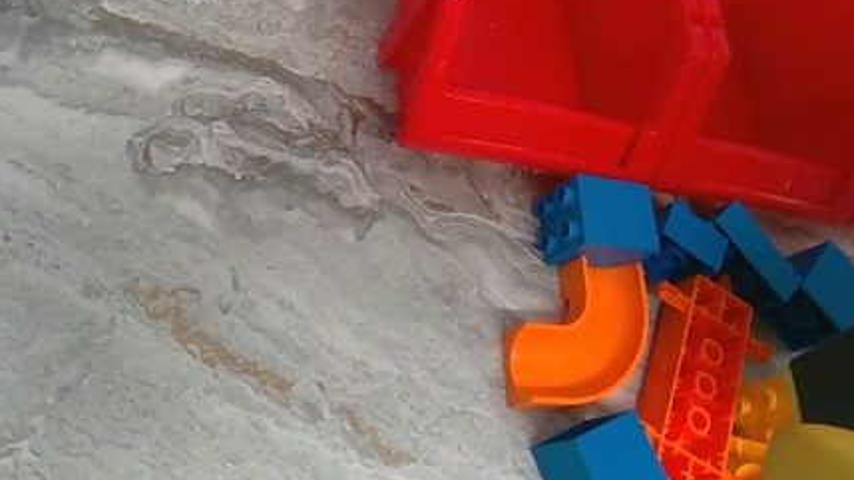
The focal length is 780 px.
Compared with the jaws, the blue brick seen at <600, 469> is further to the right in the image.
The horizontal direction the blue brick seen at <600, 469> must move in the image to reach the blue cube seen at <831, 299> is right.
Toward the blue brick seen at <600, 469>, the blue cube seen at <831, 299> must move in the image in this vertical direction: down.
